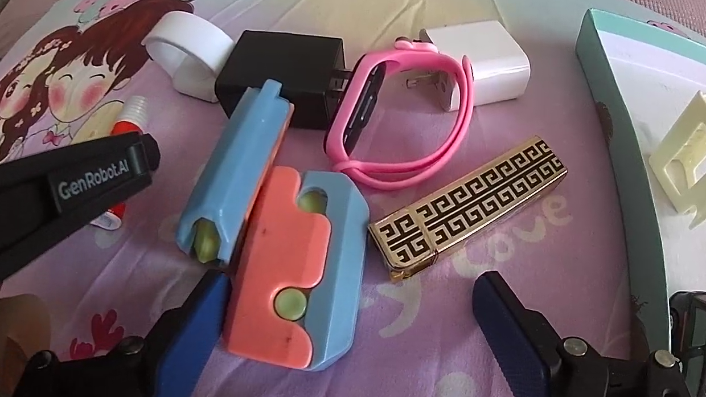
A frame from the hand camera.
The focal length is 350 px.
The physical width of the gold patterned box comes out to 20 millimeters.
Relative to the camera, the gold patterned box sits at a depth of 112 millimeters.
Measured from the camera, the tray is 149 millimeters away.
